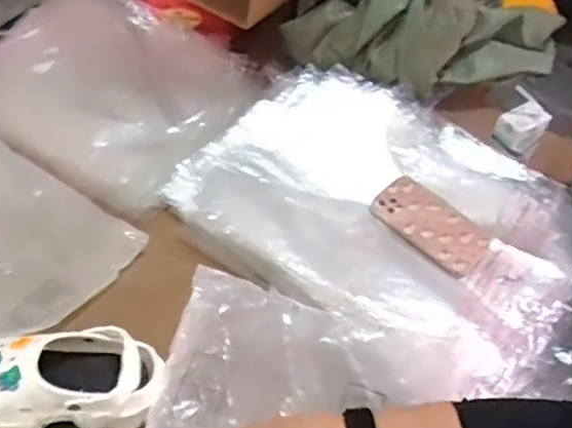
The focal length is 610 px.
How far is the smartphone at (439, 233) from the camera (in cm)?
86.0
